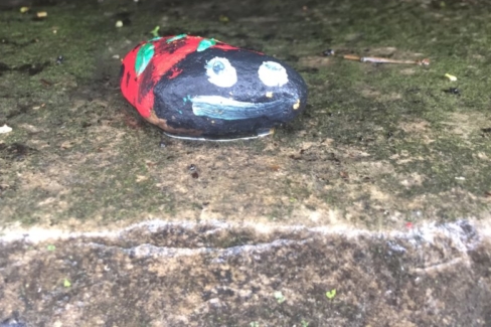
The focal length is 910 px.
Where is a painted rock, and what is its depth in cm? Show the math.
Pixel: (210, 88)
Endpoints: (122, 75), (305, 102)
Span in the image = √((305 - 122)² + (102 - 75)²) = 185 px
Physical span ≈ 8.3 cm
Distance = focal length × physical span / span in the image = 910 × 8.3 / 185 = 40.8 cm
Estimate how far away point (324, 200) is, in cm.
38.3
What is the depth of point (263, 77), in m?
0.405
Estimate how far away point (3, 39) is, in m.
0.508
